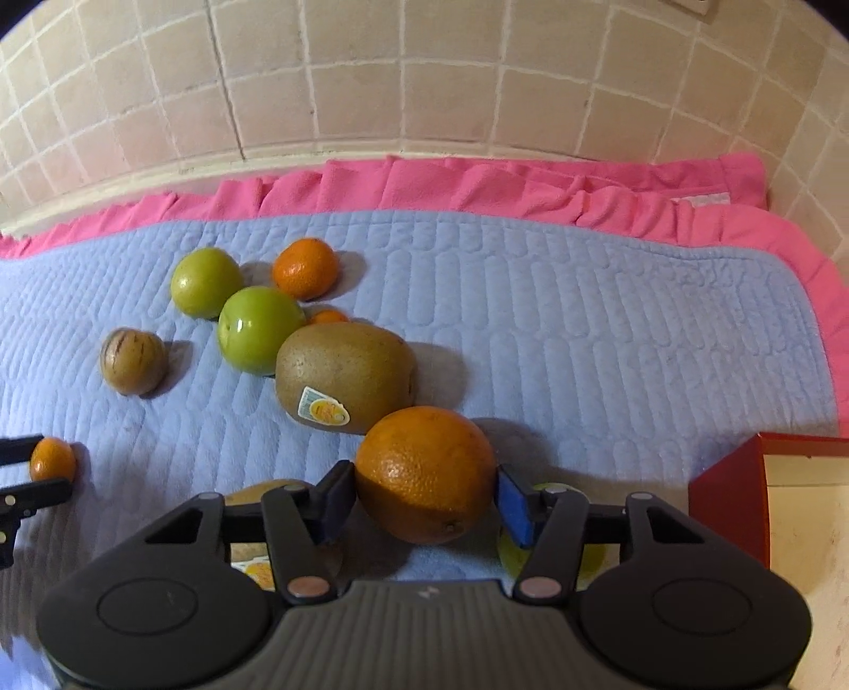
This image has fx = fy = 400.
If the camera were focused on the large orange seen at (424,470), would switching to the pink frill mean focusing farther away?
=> yes
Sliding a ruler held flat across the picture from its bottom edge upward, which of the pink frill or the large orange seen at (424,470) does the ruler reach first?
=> the large orange
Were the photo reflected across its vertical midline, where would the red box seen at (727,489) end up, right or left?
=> left
